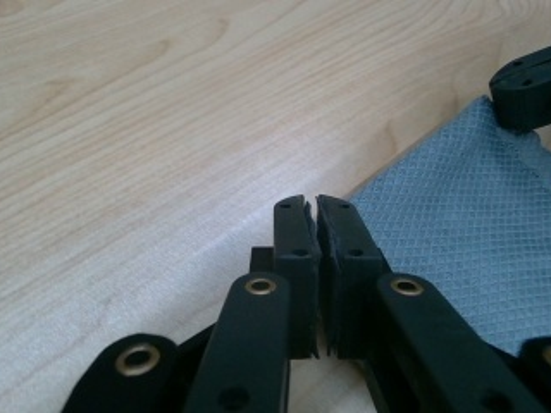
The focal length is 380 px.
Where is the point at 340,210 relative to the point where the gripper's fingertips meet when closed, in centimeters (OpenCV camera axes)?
(0.7, -0.6, -1.7)

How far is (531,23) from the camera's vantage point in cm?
23.2

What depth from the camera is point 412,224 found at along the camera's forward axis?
123 mm

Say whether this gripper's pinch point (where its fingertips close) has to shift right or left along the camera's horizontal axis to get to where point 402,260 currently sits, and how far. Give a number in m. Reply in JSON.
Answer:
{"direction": "right", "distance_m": 0.029}

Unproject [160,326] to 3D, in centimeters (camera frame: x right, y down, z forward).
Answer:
(-3.3, 3.5, 10.8)

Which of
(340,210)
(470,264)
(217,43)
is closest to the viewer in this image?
(340,210)

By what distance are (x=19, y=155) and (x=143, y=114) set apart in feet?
0.15

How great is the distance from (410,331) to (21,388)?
0.319 ft

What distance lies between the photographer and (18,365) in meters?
0.10

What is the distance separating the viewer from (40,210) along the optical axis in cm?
12.1

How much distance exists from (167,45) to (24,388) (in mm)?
144

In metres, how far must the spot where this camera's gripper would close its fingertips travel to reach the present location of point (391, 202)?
0.03

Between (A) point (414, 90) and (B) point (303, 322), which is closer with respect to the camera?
(B) point (303, 322)

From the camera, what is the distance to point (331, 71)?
7.03 inches

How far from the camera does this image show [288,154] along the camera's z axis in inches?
5.83

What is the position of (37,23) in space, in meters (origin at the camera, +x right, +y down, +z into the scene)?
(-0.108, -0.083, 0.167)

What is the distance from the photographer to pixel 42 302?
0.11 metres

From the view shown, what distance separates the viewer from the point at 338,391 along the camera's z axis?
105mm

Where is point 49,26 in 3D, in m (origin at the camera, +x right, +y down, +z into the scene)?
(-0.102, -0.081, 0.167)

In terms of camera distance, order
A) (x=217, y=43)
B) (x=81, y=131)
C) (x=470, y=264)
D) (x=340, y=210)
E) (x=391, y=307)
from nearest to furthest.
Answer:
(x=391, y=307) → (x=340, y=210) → (x=470, y=264) → (x=81, y=131) → (x=217, y=43)

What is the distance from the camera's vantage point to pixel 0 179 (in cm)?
12.4

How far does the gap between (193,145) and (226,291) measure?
0.06 m

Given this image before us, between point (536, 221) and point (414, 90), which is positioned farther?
point (414, 90)

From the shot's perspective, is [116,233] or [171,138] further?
[171,138]

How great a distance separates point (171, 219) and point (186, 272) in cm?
2.0

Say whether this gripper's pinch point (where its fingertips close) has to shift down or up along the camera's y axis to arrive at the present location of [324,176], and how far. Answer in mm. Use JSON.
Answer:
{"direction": "up", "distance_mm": 19}

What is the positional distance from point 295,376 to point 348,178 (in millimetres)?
75
